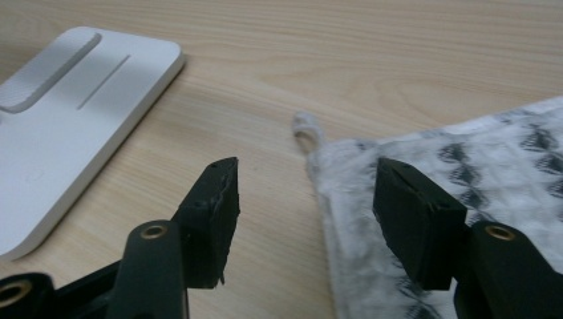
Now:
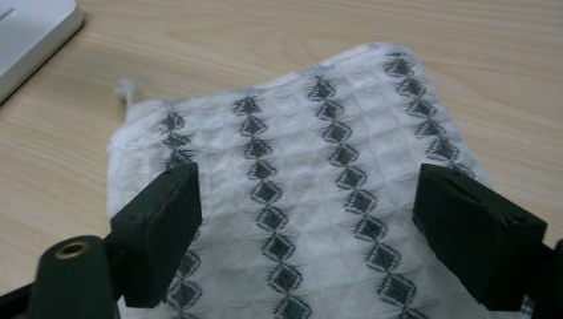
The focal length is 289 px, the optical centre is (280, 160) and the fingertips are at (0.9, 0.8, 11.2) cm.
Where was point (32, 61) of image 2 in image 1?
[144, 106]
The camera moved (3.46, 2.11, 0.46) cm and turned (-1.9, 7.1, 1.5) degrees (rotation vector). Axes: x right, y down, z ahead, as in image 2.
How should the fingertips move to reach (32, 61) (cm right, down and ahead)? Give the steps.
In image 1: (144, 106)
Lens distortion: small
Corrected for the turn = (144, 106) rotated by (1.9, -7.1, -1.5) degrees = (94, 96)
Shift in x = 94 - 32 = 62 px
Pixels from centre = 94 - 280 = -186 px
Depth = (focal length * move right - pixels from centre * move ahead) / shift = (289 * 3.46 - (-186) * 0.46) / 62 = (999.94 - (-85.56)) / 62 = 1085.5 / 62 = 17.5 cm
Right of the camera = (x - centre x) * depth / focal length = (32 - 280) * 17.5 / 289 = -15.0 cm
Down from the camera = (y - centre y) * depth / focal length = (61 - 160) * 17.5 / 289 = -6.0 cm
Offset = (right, down, depth) - fingertips = (-15.0, -6.0, 17.5) - (0.9, 0.8, 11.2) = (-15.9, -6.8, 6.3) cm
Between the fingers? no
